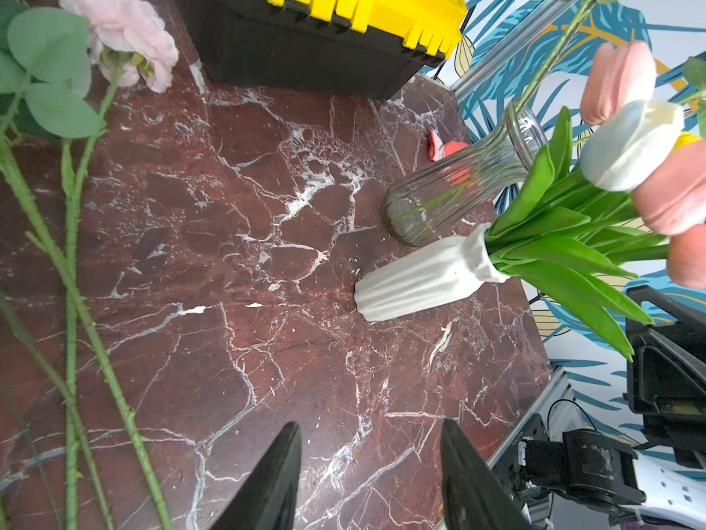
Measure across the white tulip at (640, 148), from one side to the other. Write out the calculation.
Actual size ~ 3.1 cm
Opposite edges: (610, 119), (658, 166)
Apparent size = sqrt((658 - 610)**2 + (166 - 119)**2) = 67 px
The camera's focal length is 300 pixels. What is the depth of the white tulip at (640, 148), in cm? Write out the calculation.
Distance = focal length * actual size / apparent size = 300 * 3.1 / 67 = 13.9 cm
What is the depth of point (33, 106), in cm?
19.7
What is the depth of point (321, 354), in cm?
33.1
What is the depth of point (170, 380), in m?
0.239
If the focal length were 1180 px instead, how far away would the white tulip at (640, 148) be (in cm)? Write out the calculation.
Distance = focal length * actual size / apparent size = 1180 * 3.1 / 67 = 54.6 cm
